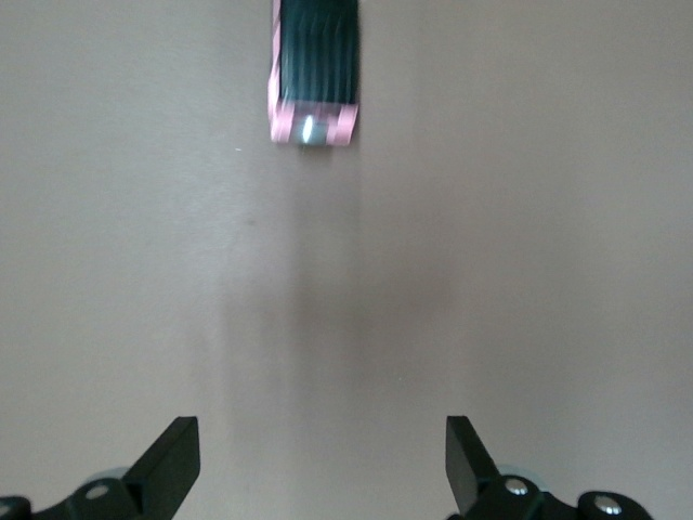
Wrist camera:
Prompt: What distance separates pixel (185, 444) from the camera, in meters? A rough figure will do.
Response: 0.14 m

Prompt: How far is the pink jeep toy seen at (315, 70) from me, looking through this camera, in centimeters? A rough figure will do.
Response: 25 cm

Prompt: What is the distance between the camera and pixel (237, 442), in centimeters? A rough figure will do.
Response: 28 cm

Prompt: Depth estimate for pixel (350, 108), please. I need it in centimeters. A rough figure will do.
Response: 26 cm

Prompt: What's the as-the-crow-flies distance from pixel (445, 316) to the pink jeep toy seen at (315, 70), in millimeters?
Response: 180 mm

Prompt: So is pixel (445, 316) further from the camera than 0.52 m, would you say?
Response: no

